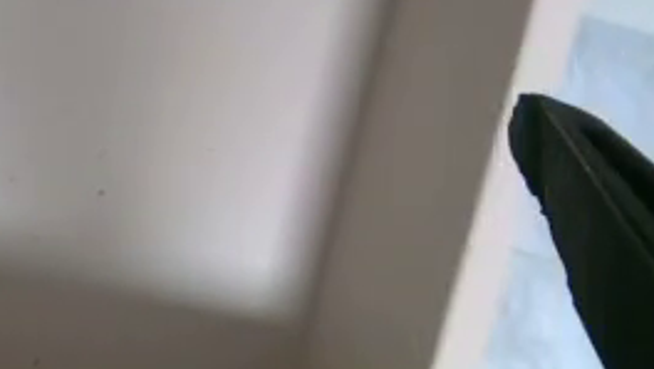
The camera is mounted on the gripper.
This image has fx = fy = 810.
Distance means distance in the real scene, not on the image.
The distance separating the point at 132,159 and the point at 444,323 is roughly 0.181 m.
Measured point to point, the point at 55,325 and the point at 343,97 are 0.190 m apart.
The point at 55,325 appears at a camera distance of 0.407 m.
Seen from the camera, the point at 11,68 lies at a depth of 0.382 m.
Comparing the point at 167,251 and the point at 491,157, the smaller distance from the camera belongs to the point at 491,157.
